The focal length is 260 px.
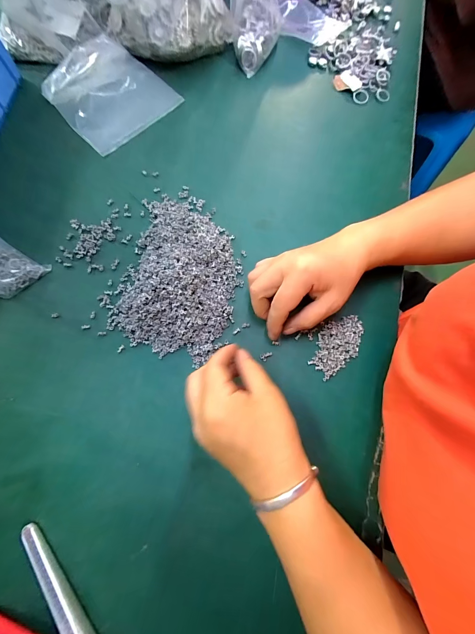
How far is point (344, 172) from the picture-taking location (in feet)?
1.18

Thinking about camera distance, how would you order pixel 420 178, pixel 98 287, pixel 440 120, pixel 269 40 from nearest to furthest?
pixel 98 287, pixel 269 40, pixel 440 120, pixel 420 178

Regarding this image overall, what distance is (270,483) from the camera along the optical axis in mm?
180

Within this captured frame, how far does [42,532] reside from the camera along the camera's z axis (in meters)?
0.23

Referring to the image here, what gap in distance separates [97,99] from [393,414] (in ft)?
1.78

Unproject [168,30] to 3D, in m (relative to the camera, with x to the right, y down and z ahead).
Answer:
(-0.094, -0.392, 0.361)

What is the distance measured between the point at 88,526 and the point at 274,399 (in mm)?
210

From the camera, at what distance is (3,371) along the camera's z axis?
27.5 cm

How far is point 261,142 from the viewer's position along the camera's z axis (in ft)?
1.18

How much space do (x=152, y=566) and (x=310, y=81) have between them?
0.62 meters

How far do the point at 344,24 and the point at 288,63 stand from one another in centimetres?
12.2

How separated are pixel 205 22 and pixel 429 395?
54.2cm

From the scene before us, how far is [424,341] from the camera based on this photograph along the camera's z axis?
21.8cm

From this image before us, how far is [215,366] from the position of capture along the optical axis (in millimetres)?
212

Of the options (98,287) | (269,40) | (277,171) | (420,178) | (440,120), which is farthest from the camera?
(420,178)

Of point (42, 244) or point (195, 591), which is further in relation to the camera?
point (42, 244)

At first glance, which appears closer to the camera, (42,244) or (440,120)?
(42,244)

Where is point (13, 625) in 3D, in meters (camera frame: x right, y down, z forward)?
(-0.176, 0.243, 0.208)

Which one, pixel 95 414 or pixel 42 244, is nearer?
pixel 95 414

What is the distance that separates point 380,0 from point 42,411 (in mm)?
760

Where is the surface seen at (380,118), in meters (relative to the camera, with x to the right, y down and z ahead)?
(0.204, -0.281, 0.374)

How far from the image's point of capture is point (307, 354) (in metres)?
0.28

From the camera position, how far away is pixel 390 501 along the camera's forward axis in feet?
0.67
